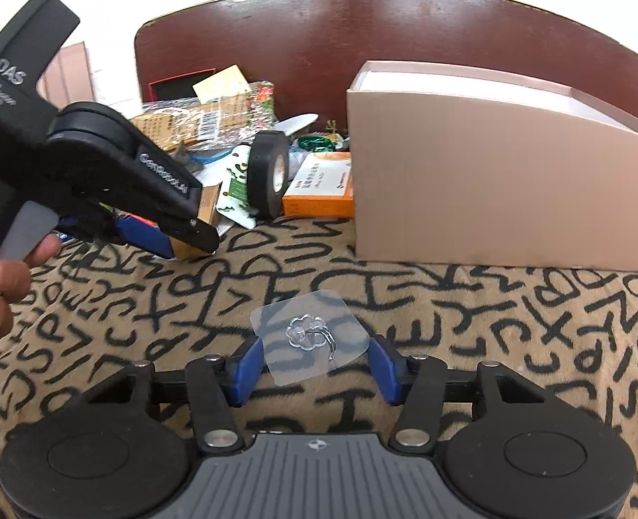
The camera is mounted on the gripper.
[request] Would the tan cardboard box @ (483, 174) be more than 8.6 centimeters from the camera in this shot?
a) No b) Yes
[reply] b
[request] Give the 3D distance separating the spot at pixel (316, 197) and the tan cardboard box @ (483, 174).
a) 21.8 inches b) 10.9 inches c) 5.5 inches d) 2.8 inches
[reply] c
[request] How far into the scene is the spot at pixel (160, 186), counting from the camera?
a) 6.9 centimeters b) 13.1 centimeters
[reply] b
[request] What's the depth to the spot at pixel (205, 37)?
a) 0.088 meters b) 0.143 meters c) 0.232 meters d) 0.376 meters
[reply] d
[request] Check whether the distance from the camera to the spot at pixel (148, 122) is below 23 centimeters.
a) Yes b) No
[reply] b
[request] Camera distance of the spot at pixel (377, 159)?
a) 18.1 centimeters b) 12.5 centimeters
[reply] a
